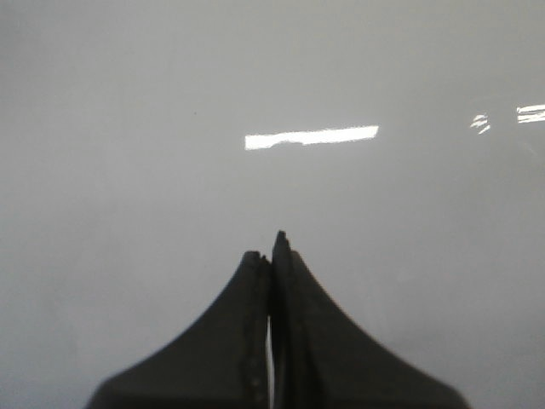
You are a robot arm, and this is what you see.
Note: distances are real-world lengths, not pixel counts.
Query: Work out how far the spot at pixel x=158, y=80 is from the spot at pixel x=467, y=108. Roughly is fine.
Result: ~29 centimeters.
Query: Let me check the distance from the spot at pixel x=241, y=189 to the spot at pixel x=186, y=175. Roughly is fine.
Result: ~5 centimeters.
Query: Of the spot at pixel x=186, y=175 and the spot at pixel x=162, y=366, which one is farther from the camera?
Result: The spot at pixel x=186, y=175.
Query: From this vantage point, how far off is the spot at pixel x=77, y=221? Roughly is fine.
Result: ~36 centimeters.
